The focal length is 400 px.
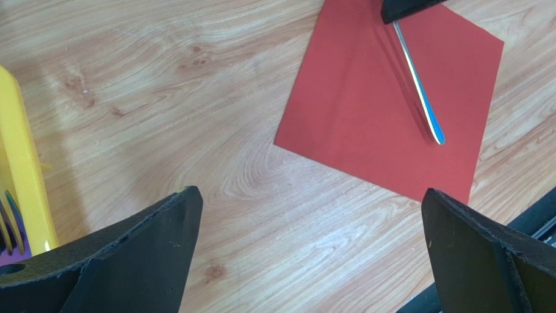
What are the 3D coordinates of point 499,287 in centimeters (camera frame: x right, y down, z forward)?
(5.0, 3.0, 8.5)

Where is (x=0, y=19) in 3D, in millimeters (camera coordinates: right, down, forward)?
(-194, -97, 293)

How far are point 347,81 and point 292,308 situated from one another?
0.661ft

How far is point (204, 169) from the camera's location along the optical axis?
0.318 m

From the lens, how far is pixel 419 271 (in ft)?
1.173

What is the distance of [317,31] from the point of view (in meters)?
0.352

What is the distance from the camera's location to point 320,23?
0.354 meters

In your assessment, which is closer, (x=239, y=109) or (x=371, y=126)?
(x=239, y=109)

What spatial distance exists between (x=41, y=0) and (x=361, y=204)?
296 mm

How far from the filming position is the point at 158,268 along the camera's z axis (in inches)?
4.47

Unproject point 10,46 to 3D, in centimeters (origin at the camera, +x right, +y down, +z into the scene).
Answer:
(-18.7, -7.8, 29.3)

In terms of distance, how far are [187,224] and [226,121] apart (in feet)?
0.643

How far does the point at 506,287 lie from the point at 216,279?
259 millimetres

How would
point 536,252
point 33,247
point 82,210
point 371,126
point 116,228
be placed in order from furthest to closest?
1. point 371,126
2. point 82,210
3. point 33,247
4. point 116,228
5. point 536,252

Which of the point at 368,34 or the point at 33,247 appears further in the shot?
the point at 368,34

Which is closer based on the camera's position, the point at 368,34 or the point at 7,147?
the point at 7,147

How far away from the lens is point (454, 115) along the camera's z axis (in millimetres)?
382

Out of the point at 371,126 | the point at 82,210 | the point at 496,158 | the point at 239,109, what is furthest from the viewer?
the point at 496,158

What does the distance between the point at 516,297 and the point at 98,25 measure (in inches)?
12.64

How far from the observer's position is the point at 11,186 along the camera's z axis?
0.281 meters

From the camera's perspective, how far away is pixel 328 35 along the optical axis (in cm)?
35.5

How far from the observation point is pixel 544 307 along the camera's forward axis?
0.068 metres

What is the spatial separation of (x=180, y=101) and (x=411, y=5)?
20.2cm
